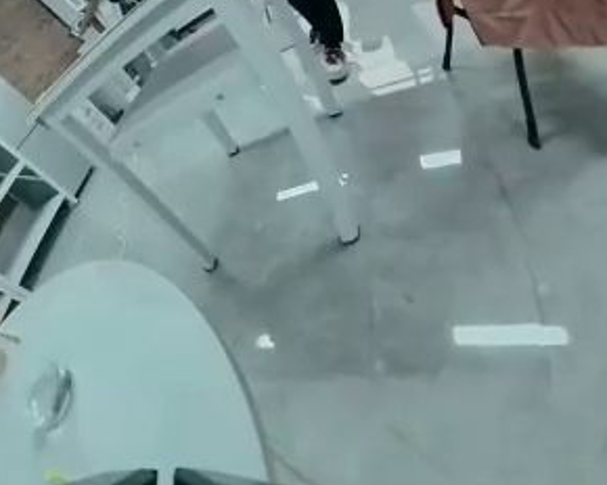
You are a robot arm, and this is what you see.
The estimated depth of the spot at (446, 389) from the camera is 66 centimetres.
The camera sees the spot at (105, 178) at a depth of 217 centimetres.
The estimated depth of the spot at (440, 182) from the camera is 102 centimetres.
